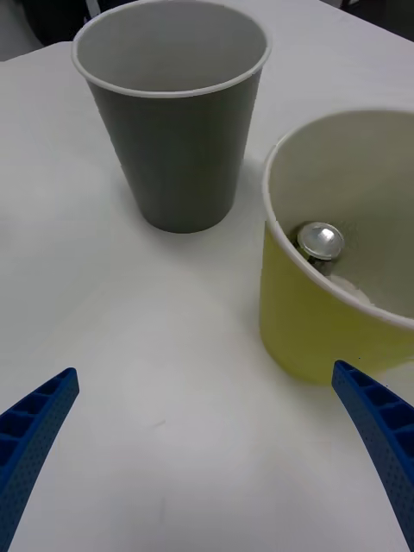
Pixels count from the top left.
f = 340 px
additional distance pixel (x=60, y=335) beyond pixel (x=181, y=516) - 9.5 centimetres
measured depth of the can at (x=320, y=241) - 35.4 centimetres
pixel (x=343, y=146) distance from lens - 30.6 centimetres
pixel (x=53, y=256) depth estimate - 47.9 centimetres
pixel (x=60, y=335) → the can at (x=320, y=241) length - 32.2 centimetres
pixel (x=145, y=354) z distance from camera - 40.5 centimetres
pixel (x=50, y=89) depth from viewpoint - 70.0 centimetres
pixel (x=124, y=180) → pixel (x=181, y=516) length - 47.1 centimetres
